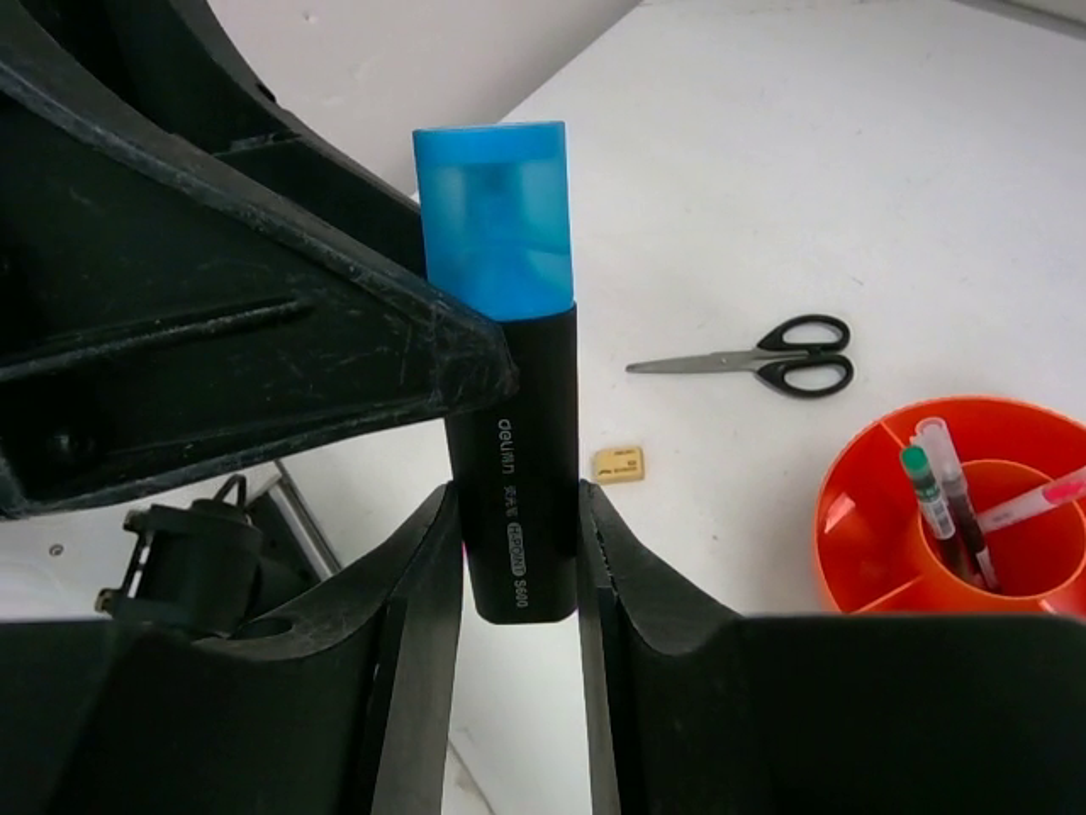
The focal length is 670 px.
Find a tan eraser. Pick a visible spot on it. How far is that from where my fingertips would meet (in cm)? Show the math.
Where the fingertips would meet: at (522, 498), depth: about 14.9 cm
Tan eraser: at (616, 466), depth: about 46.4 cm
Ahead = object depth - fingertip depth = 46.4 - 14.9 = 31.5 cm
Right of the fingertips: about 5.4 cm
Down from the fingertips: about 1.8 cm
Straight-line distance = sqrt(ahead^2 + right^2 + down^2) = sqrt(31.5^2 + 5.4^2 + 1.8^2) = 32.0 cm
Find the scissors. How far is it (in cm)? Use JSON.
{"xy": [774, 357], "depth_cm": 47.2}
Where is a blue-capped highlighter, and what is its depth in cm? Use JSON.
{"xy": [492, 182], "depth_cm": 11.1}
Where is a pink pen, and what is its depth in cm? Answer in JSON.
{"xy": [1058, 496], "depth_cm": 27.2}
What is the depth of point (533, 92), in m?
0.69
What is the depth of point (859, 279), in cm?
48.3
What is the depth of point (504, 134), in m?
0.11
